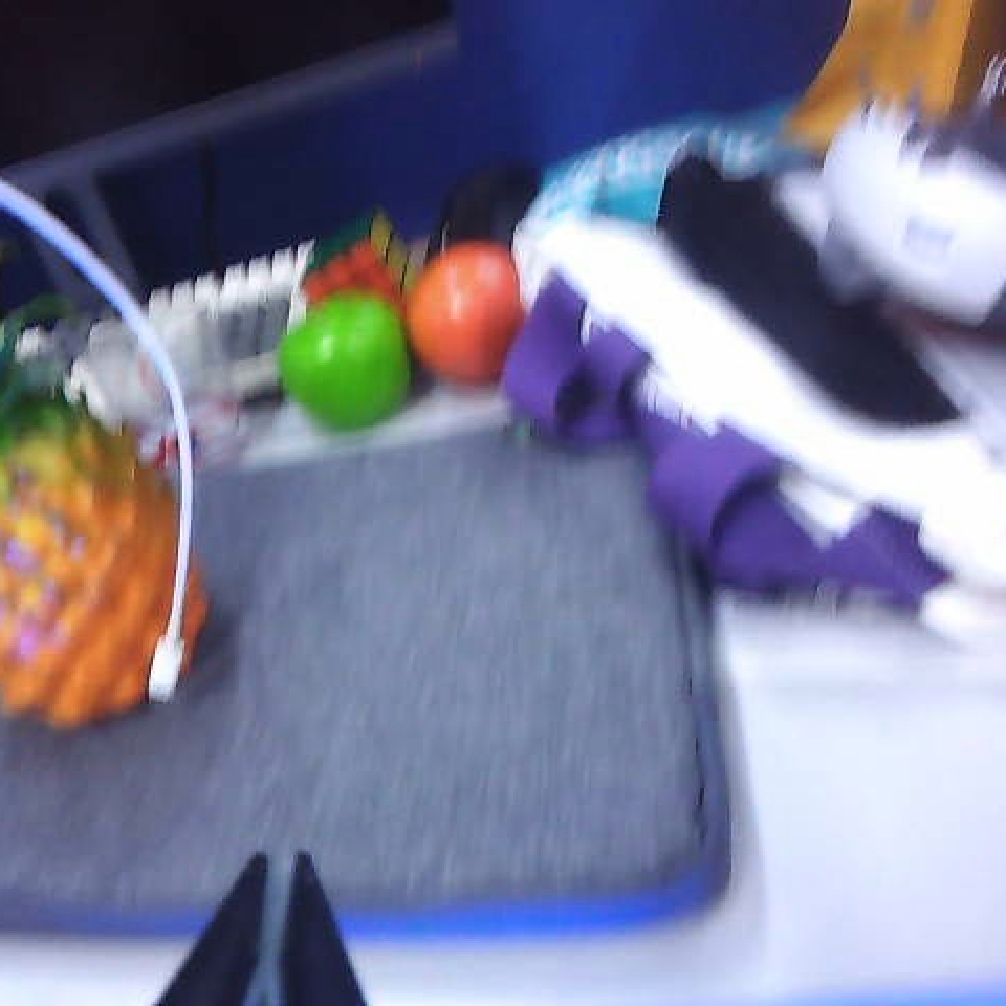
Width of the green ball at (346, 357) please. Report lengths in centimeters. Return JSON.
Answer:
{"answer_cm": 7.8}
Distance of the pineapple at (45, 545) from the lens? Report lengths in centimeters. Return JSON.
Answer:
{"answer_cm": 34.3}
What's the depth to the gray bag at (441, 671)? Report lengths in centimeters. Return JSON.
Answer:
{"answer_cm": 34.0}
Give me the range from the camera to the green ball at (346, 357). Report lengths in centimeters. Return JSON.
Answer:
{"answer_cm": 54.6}
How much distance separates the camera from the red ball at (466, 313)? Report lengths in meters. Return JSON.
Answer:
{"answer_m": 0.538}
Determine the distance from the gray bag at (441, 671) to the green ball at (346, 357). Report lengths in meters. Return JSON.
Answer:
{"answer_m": 0.254}
